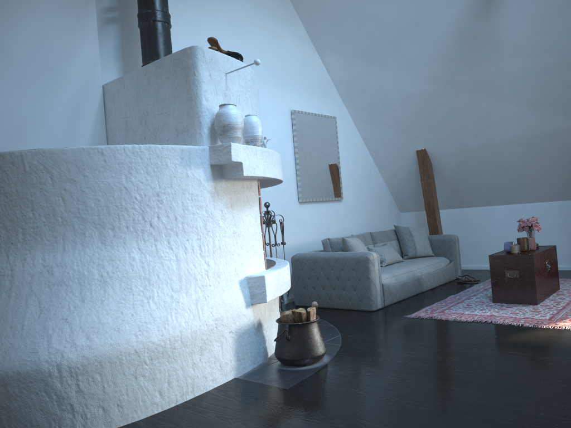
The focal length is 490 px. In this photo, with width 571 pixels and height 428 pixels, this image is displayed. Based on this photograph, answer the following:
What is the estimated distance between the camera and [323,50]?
6791 mm

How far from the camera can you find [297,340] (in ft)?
11.4

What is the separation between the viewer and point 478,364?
322 centimetres

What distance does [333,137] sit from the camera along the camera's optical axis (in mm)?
6955

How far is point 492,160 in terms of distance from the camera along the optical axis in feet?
22.4

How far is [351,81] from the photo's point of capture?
6941mm

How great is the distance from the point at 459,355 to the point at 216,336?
1.69m

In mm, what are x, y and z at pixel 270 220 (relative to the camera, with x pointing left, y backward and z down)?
(167, -5380, 70)

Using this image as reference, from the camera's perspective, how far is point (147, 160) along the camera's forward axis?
10.3ft

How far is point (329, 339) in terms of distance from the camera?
4.18m

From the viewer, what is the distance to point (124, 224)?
3.05 m

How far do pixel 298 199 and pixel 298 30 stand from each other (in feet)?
7.43

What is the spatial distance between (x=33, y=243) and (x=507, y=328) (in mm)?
3558

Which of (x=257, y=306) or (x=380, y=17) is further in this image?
(x=380, y=17)

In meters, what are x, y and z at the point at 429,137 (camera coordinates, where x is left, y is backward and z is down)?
(-2.04, -7.02, -1.09)

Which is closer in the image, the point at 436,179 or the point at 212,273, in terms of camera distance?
the point at 212,273

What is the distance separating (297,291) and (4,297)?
3.46 metres

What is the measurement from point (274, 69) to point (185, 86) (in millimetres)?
2854

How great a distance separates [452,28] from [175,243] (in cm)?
440

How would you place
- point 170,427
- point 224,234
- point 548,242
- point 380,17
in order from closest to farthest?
point 170,427
point 224,234
point 380,17
point 548,242

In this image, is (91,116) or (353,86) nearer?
(91,116)

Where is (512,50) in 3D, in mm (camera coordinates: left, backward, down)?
(-2596, -5649, -1870)

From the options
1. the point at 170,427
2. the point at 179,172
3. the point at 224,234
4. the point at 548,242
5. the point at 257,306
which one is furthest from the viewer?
the point at 548,242
